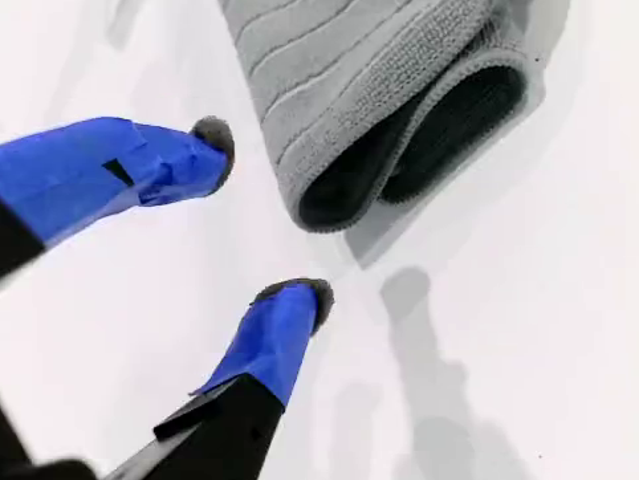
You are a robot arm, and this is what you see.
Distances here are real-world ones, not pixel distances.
* **spatial distance the spot at pixel (595, 244) to the spot at pixel (377, 296):** 7.1 cm
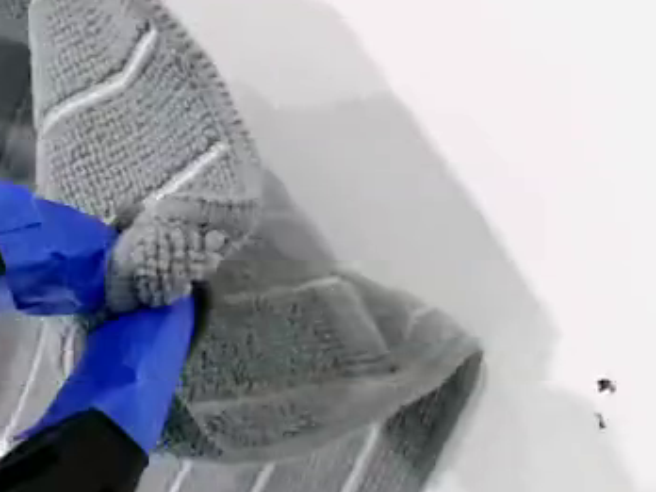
* **spatial distance the spot at pixel (483, 89) to the spot at pixel (483, 142):** 1.3 cm
